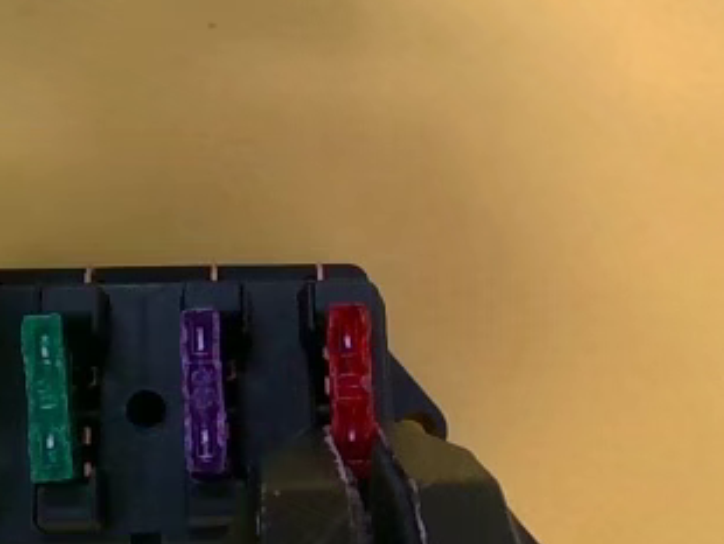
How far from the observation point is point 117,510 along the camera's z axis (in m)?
0.115

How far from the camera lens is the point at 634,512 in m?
0.138

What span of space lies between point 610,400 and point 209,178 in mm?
75

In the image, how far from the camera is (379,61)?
170 mm

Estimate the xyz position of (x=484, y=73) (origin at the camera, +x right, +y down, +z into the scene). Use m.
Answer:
(0.021, -0.035, 0.171)

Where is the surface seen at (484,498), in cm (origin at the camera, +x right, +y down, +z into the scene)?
(1.0, 1.9, 7.7)

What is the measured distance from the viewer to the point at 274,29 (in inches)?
6.72

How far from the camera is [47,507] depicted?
0.113m

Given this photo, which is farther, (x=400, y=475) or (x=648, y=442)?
(x=648, y=442)

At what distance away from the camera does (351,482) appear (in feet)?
0.257

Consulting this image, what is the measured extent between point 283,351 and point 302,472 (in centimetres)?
4.7

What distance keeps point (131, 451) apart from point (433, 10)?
0.102 m

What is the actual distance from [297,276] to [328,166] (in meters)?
0.033

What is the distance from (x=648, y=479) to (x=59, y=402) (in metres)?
0.088

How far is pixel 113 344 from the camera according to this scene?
0.409 feet

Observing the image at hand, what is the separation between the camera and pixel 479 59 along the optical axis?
172 mm

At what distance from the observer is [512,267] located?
6.08 inches

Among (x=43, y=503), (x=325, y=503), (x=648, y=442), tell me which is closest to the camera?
(x=325, y=503)

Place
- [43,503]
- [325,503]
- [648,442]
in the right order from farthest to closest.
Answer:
[648,442]
[43,503]
[325,503]

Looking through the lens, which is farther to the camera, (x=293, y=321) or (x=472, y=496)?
(x=293, y=321)

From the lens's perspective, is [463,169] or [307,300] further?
[463,169]

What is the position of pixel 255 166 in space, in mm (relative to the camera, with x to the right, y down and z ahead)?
(-19, -18, 158)

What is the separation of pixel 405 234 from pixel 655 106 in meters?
0.053
